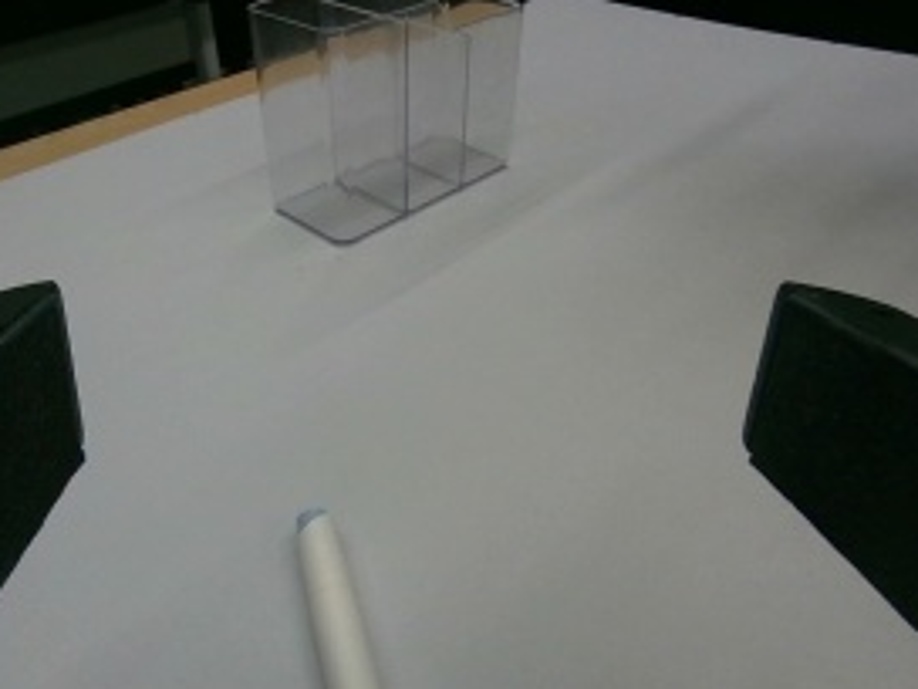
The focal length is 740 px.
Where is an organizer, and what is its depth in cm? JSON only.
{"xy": [383, 48], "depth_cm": 31.8}
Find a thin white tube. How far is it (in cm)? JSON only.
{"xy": [342, 650], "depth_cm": 18.8}
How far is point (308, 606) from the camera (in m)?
0.203
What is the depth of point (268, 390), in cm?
28.3
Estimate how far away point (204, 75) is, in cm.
187.7
